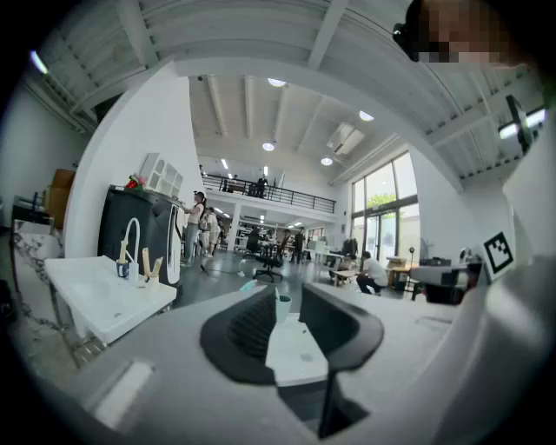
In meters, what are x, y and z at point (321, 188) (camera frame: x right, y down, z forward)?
(1.996, -1.679, 6.662)

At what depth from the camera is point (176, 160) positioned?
85.49 inches

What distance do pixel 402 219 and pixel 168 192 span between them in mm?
6034

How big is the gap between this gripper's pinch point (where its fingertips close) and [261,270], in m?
2.83

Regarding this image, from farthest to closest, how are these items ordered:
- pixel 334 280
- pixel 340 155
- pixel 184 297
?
pixel 340 155, pixel 334 280, pixel 184 297

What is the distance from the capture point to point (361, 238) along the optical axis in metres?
4.80

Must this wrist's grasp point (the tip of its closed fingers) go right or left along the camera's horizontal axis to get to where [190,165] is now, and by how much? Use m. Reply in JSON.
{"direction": "left", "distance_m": 2.304}

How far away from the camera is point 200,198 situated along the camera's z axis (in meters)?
2.34

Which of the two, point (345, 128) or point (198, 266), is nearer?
point (198, 266)

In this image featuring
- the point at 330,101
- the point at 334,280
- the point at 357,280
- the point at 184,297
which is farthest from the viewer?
the point at 330,101

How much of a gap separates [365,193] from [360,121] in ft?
9.41

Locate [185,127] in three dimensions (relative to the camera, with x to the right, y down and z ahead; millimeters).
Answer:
(-2125, -2021, 2103)

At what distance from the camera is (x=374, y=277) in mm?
1913

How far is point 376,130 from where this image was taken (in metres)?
3.85

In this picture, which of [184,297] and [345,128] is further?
[345,128]

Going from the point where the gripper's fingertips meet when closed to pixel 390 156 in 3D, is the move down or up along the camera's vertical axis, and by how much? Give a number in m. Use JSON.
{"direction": "up", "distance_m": 2.269}

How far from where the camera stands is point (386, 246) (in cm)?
366.6

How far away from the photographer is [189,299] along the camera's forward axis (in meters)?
1.16

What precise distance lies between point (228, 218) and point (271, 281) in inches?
192.61

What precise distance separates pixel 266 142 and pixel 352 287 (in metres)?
5.61

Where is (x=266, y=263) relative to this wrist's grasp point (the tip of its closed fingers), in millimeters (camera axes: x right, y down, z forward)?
(-347, 832, 2440)

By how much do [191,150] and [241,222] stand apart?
380.9cm

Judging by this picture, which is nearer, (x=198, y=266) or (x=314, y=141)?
(x=198, y=266)

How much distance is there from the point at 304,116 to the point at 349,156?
2721 millimetres

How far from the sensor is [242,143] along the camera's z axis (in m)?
5.99

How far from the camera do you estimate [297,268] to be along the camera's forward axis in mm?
3973

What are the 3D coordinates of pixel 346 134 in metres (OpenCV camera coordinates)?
(2.219, -3.024, 3.877)
